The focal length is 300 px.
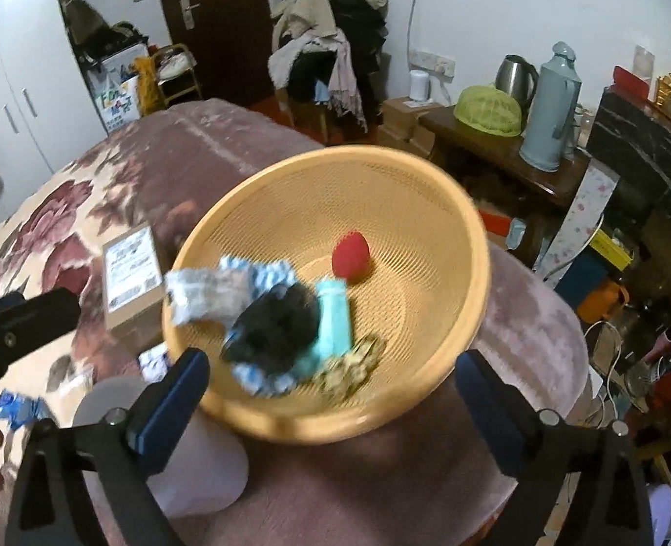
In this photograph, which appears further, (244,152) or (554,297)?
(244,152)

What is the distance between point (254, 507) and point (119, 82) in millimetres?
1870

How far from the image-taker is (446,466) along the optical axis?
7.95 inches

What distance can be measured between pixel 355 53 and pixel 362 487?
59.39 inches

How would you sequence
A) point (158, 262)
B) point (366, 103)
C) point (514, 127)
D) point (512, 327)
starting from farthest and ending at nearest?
point (366, 103), point (514, 127), point (158, 262), point (512, 327)

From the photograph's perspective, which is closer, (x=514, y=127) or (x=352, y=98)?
(x=514, y=127)

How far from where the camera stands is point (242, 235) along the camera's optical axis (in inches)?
12.59

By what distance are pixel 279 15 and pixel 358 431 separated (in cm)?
175.4

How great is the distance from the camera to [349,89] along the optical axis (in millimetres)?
1214

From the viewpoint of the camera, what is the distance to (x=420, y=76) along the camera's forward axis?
1169mm

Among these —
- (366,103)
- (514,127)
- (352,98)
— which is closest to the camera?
(514,127)

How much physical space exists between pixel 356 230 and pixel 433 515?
301 millimetres

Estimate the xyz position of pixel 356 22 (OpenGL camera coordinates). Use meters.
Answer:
(0.107, 1.167, -1.045)

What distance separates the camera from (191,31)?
1.409m

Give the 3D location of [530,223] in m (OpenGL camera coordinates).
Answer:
(0.617, 0.157, -0.801)

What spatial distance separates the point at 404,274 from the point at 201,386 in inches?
9.61

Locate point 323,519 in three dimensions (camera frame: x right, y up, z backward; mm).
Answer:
(-9, -204, -188)

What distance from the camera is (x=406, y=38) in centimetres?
113.0

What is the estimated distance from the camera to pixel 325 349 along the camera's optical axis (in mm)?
249

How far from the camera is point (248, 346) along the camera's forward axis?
0.212 m

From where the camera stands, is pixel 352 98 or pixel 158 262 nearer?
pixel 158 262

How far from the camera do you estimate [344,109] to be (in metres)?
1.326

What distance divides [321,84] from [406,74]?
45.5 centimetres
